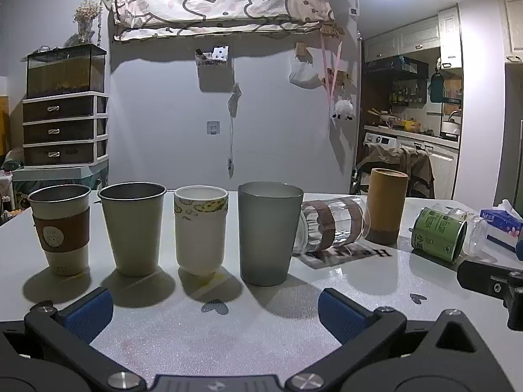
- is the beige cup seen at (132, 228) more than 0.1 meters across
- No
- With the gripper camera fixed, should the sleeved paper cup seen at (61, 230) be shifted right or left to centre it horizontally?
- Right
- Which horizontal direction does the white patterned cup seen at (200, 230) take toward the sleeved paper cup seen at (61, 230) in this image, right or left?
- Left
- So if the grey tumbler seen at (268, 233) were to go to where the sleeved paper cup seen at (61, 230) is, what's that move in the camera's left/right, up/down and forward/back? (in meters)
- 0.232 meters to the left, 0.003 meters up, 0.003 meters back
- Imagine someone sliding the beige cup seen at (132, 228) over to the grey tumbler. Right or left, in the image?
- Right
